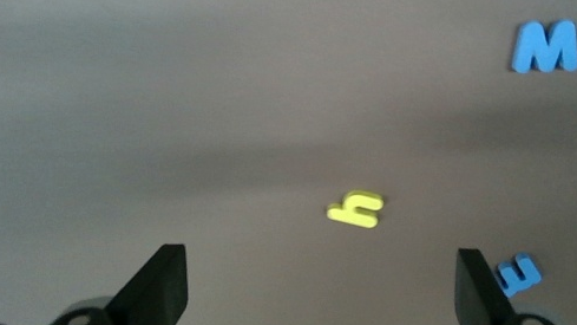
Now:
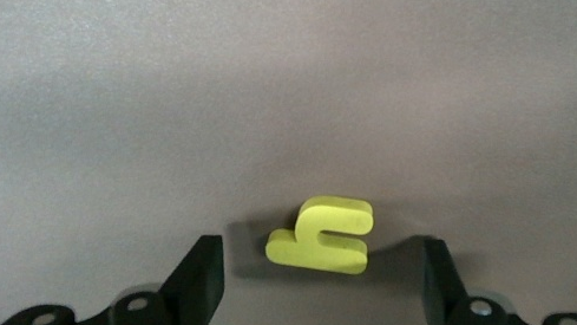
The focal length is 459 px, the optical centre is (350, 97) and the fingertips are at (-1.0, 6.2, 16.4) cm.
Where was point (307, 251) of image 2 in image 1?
[348, 215]
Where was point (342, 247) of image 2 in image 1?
[365, 215]
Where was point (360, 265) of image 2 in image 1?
[373, 223]
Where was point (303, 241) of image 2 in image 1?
[346, 210]
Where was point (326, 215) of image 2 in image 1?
[358, 199]
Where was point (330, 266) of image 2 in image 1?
[359, 223]
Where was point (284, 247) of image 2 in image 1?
[337, 212]
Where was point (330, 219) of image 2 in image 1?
[360, 201]
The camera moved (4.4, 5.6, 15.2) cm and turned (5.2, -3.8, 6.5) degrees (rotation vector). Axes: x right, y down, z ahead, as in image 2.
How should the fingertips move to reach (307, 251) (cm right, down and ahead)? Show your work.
Match in image 1: (348, 215)
Lens distortion: small
Without the rotation = (348, 215) rotated by (-5.2, 3.8, -6.5) degrees = (395, 259)
Disparity in x = 395 - 307 = 88 px
Pixels from centre = 395 - 350 = 45 px
Depth = (focal length * move right - pixels from centre * move ahead) / disparity = (459 * 4.4 - 45 * 15.2) / 88 = (2019.6 - 684) / 88 = 1335.6 / 88 = 15.2 cm
Right of the camera = (x - centre x) * depth / focal length = (307 - 350) * 15.2 / 459 = -1.4 cm
Down from the camera = (y - centre y) * depth / focal length = (251 - 97) * 15.2 / 459 = 5.1 cm
From the fingertips = (right, down, depth) - fingertips = (-1.4, 5.1, 15.2) - (-1.0, 6.2, 16.4) = (-0.4, -1.1, -1.2) cm
Between the fingers? maybe
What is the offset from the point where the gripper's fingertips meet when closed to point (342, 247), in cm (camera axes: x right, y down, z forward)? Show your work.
Match in image 1: (365, 215)
Lens distortion: small
Without the rotation = (365, 215) rotated by (-5.2, 3.8, -6.5) degrees = (413, 257)
Disparity in x = 413 - 342 = 71 px
Pixels from centre = 413 - 350 = 63 px
Depth = (focal length * move right - pixels from centre * move ahead) / disparity = (459 * 4.4 - 63 * 15.2) / 71 = (2019.6 - 957.6) / 71 = 1062 / 71 = 15.0 cm
Right of the camera = (x - centre x) * depth / focal length = (342 - 350) * 15.0 / 459 = -0.3 cm
Down from the camera = (y - centre y) * depth / focal length = (247 - 97) * 15.0 / 459 = 4.9 cm
From the fingertips = (right, down, depth) - fingertips = (-0.3, 4.9, 15.0) - (-1.0, 6.2, 16.4) = (0.7, -1.3, -1.4) cm
Between the fingers? maybe
